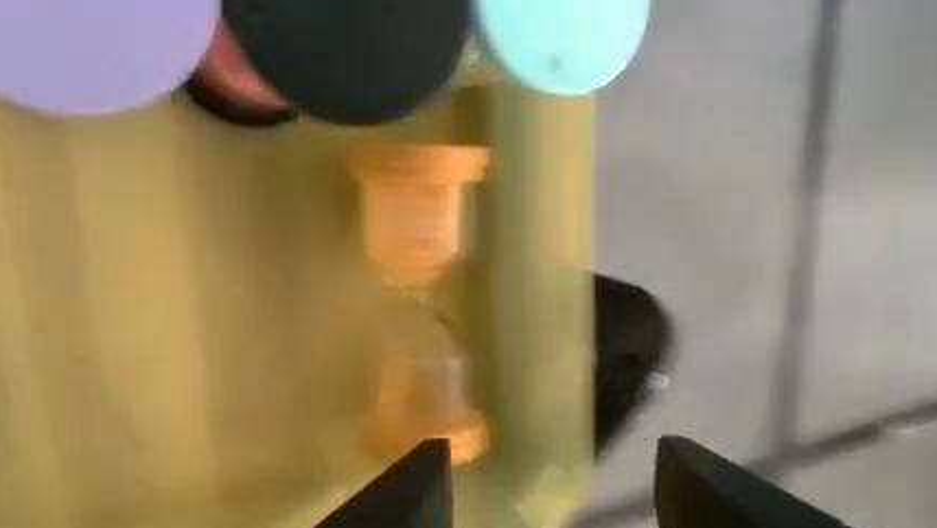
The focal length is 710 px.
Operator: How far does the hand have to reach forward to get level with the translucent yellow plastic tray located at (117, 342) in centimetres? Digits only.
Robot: 9.9
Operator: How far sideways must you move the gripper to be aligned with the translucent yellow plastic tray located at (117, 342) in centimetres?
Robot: left 12.4
